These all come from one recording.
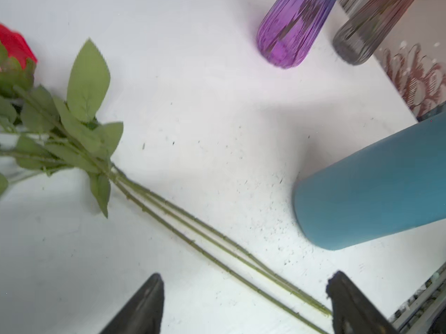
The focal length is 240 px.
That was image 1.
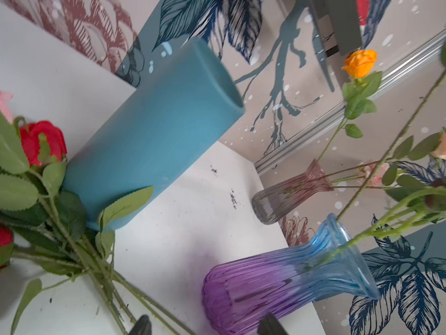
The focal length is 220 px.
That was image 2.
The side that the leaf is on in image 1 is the left.
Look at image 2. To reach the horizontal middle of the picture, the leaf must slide right.
